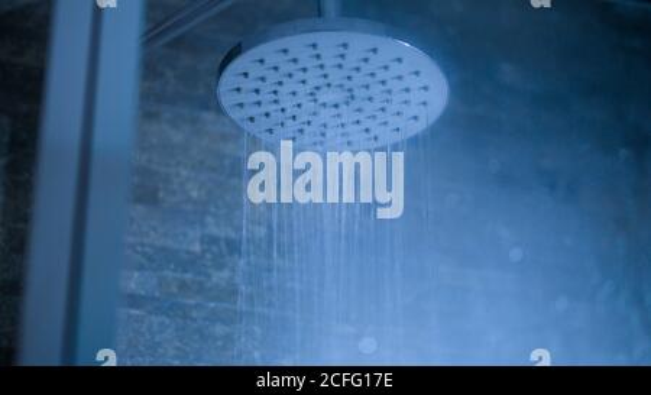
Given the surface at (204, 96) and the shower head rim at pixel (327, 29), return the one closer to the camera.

the shower head rim at pixel (327, 29)

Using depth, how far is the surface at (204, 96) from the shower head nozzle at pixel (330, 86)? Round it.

about 0.4 meters

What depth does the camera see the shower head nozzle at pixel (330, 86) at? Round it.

about 1.4 meters

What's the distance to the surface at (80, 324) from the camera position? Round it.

about 0.9 meters

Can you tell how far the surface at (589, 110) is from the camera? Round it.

about 1.9 meters

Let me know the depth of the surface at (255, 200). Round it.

about 1.7 meters

